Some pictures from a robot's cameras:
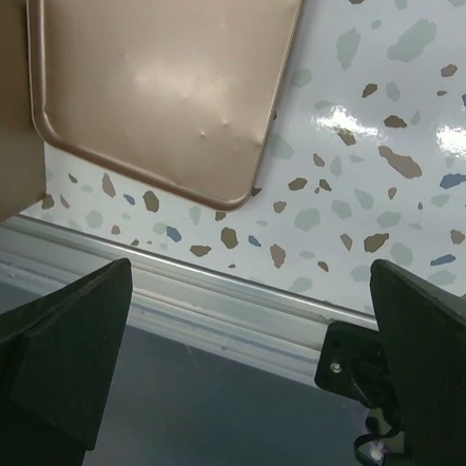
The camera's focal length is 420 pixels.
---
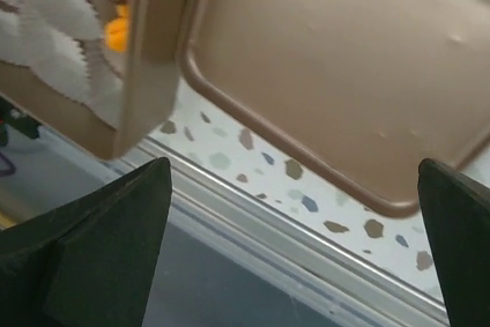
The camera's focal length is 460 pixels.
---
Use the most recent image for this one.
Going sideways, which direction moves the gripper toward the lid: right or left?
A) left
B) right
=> B
